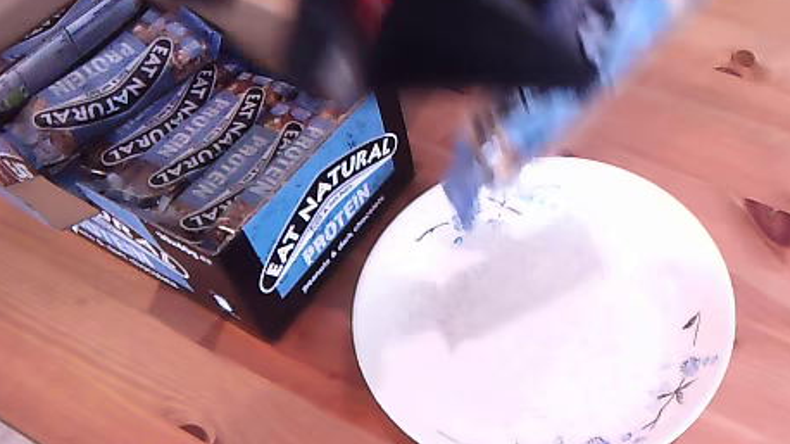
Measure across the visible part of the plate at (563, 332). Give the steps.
True size ≈ 19.1 cm
Edge pixels: (362, 372), (728, 276)
Size in pixels = √((728 - 362)² + (372 - 276)²) = 378 px
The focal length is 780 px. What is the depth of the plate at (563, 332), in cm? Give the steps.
Depth = focal length × true size / size in pixels = 780 × 19.1 / 378 = 39.4 cm
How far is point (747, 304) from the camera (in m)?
0.430
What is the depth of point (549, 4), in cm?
24.6
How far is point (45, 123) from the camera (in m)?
0.441
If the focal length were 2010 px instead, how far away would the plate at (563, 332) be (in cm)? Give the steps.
Depth = focal length × true size / size in pixels = 2010 × 19.1 / 378 = 101.6 cm
